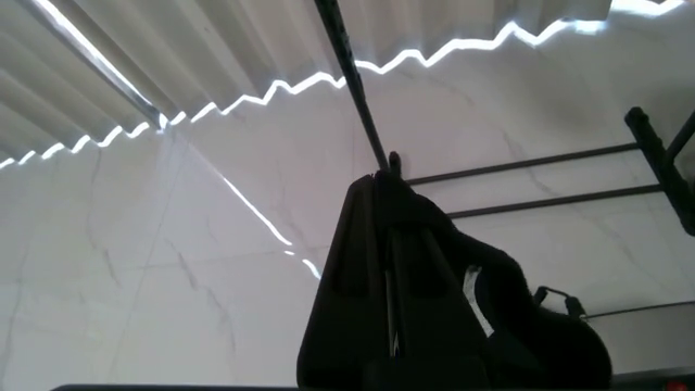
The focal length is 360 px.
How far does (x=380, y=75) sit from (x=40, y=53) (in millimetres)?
1296

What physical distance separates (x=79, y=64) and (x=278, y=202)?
38.73 inches

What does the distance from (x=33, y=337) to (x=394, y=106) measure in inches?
59.53

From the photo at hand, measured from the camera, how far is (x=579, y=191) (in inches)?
37.89

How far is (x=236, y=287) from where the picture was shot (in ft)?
3.660

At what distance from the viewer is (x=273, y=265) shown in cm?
111.6

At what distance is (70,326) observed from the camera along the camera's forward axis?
120.8 centimetres

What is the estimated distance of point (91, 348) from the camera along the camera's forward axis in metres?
1.137

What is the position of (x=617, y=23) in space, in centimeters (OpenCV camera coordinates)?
(90.3, -58.1, 114.9)

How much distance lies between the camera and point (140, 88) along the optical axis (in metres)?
1.474

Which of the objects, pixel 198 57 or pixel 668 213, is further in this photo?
pixel 198 57

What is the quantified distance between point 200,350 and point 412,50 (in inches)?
48.45

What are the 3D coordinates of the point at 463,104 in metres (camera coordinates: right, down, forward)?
(0.410, -0.324, 1.214)

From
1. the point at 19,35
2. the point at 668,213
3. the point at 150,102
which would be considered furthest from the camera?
the point at 150,102

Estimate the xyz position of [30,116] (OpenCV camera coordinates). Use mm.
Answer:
(-1449, -381, 1613)

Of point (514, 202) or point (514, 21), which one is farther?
point (514, 21)

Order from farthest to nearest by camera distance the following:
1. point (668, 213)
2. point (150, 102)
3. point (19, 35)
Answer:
point (150, 102) → point (19, 35) → point (668, 213)

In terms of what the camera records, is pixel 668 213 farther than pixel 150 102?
No

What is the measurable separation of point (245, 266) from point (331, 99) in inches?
28.04

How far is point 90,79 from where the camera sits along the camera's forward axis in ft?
4.686

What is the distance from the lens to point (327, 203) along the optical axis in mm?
1168

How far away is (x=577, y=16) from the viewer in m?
1.130

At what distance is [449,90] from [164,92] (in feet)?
3.785
